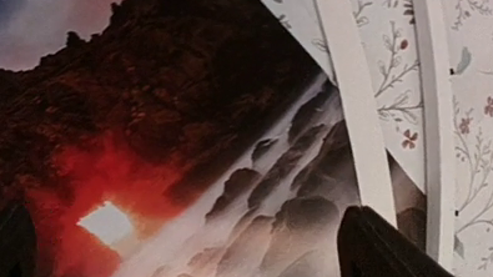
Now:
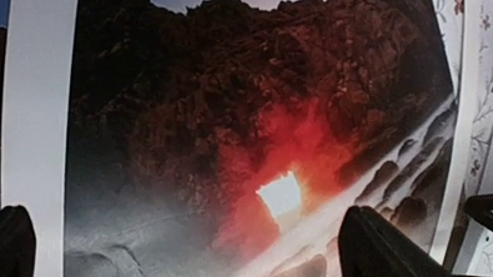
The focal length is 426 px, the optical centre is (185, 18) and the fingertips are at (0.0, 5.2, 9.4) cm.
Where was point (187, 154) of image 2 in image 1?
[0, 200]
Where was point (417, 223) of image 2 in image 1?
[326, 223]
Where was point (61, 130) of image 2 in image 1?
out of view
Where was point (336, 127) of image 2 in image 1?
[145, 152]
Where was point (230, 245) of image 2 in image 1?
[71, 273]
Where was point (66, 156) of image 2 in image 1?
out of view
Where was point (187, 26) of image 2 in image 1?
out of view
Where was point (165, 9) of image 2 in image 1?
out of view
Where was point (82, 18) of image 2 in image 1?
out of view
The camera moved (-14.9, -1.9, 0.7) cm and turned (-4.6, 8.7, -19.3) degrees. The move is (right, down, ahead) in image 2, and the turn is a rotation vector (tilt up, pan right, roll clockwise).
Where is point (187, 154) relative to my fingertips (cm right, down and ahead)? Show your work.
Match in image 1: (0, 200)
Lens distortion: too large to triangulate
Estimated depth ~ 17.4 cm
Right of the camera ~ 0.1 cm
Down from the camera ~ 5.8 cm
Offset = (right, down, depth) - fingertips = (0.1, 5.8, 17.4) - (0.0, 5.2, 9.4) = (0.1, 0.6, 8.0) cm
Between the fingers? no
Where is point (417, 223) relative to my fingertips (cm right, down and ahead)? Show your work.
Match in image 1: (326, 223)
Lens distortion: too large to triangulate
Estimated depth ~ 23.5 cm
Right of the camera ~ 15.6 cm
Down from the camera ~ 13.9 cm
Offset = (right, down, depth) - fingertips = (15.6, 13.9, 23.5) - (0.0, 5.2, 9.4) = (15.6, 8.7, 14.1) cm
Between the fingers? no
